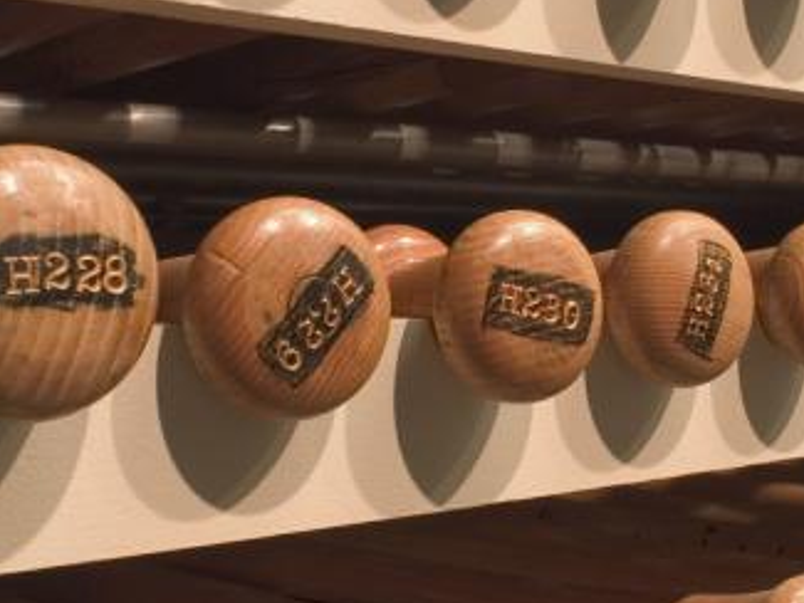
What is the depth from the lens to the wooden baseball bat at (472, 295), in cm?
48.0
